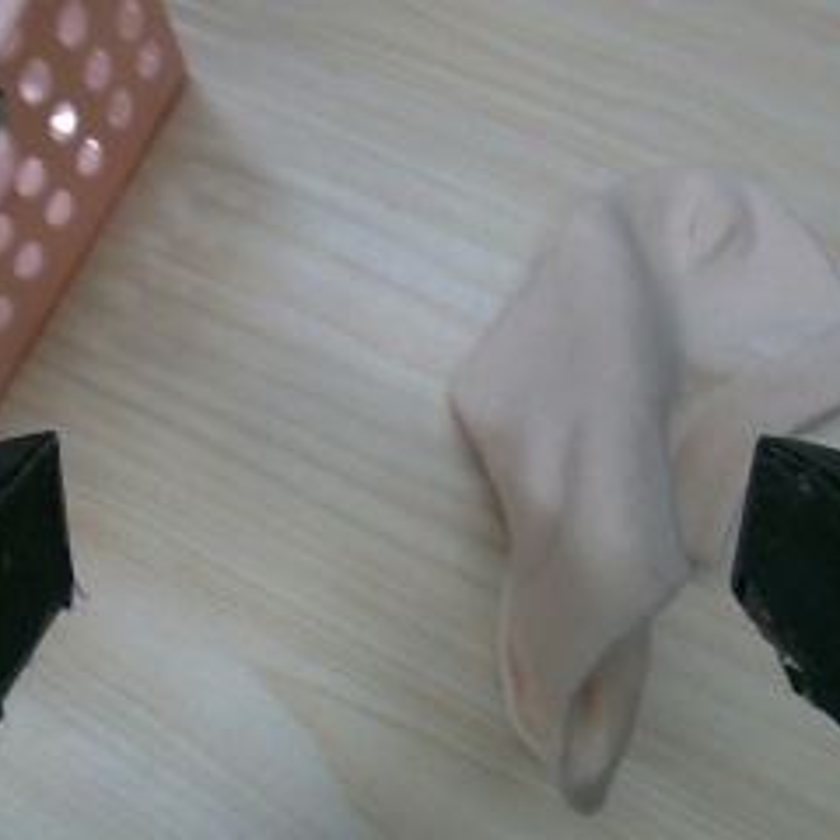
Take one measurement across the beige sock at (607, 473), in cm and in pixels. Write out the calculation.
Physical size ≈ 12.3 cm
Edge pixels: (501, 626), (787, 219)
Apparent size = √((787 - 501)² + (626 - 219)²) = 497 px
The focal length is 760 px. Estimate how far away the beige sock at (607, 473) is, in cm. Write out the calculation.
Depth = focal length × physical size / apparent size = 760 × 12.3 / 497 = 18.8 cm
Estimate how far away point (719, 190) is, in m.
0.19
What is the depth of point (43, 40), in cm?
15.4
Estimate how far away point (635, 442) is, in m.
0.14
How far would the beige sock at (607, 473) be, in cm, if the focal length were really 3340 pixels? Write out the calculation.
Depth = focal length × physical size / apparent size = 3340 × 12.3 / 497 = 82.7 cm
